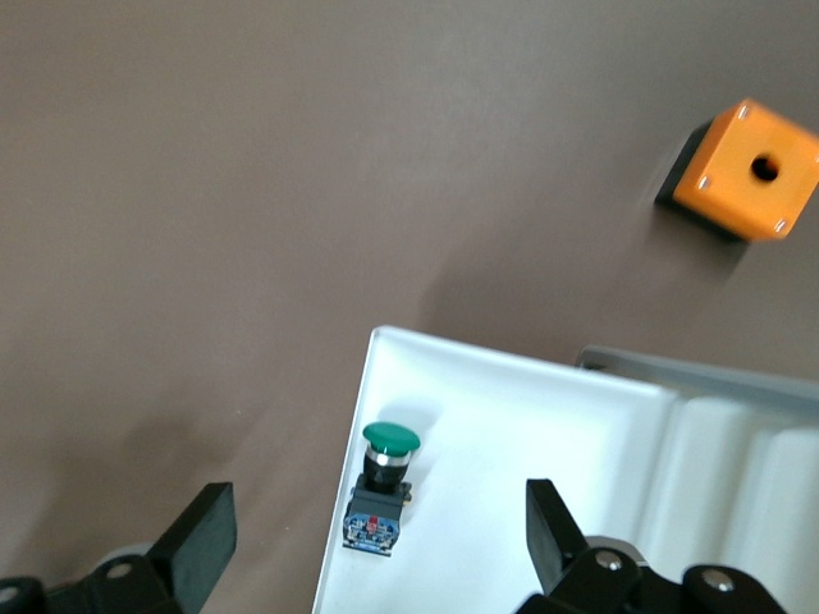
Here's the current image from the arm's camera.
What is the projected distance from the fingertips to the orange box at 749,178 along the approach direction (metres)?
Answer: Roughly 0.203 metres
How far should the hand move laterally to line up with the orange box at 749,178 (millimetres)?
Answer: Right: 255 millimetres
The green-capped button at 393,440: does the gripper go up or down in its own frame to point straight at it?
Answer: Down
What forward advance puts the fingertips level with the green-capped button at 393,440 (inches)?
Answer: Roughly 5.5 inches
